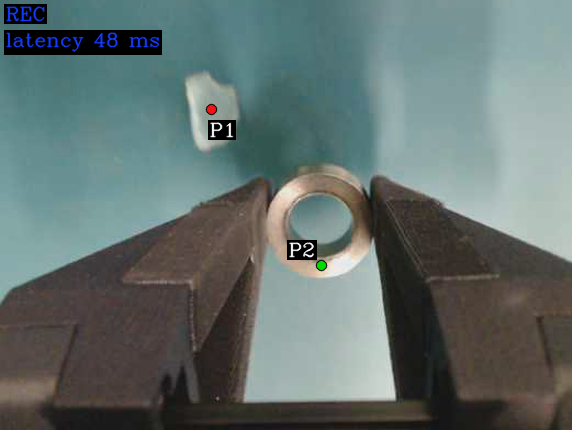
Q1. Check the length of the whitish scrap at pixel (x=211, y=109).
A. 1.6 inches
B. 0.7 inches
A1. B

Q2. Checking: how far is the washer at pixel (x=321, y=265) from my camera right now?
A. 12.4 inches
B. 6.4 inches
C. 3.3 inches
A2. B

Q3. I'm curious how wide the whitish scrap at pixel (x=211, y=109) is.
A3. 0.5 inches

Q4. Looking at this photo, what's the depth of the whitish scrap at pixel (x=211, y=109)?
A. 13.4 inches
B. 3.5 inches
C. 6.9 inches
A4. C

